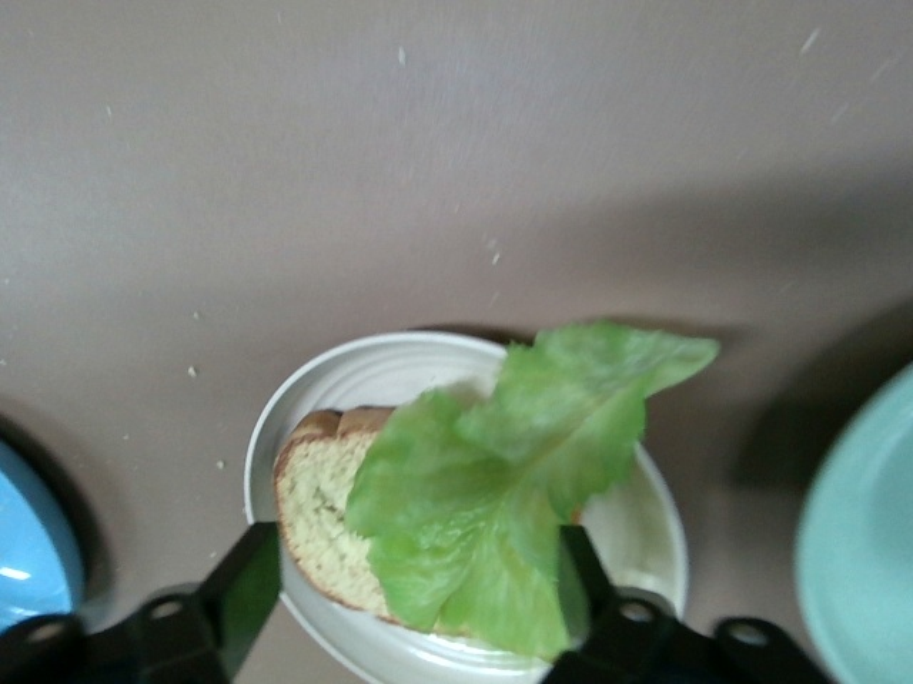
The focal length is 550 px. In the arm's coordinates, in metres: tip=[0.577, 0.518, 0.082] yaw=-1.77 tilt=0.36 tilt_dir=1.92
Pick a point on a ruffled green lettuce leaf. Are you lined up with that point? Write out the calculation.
Ruffled green lettuce leaf: at (498, 486)
Where the gripper would land: (447, 504)
Offset right in the image ~ 0.016 m
Offset up in the image ~ 0.006 m
Image right, in the arm's axes = (cos(yaw), sin(yaw)) = (cos(-1.77), sin(-1.77)) = (-0.198, -0.980)
Image up, in the arm's axes = (-sin(yaw), cos(yaw)) = (0.980, -0.198)
Move = offset right * image right + offset up * image up = 0.016 * (-0.198, -0.980) + 0.006 * (0.980, -0.198) = (0.003, -0.017) m
Target = tip + move = (0.577, 0.518) + (0.003, -0.017) = (0.580, 0.501) m
Length of the move = sqrt(0.003**2 + (-0.017)**2) = 0.017 m
Lined up (within 0.02 m)? 0.017 < 0.02, so yes
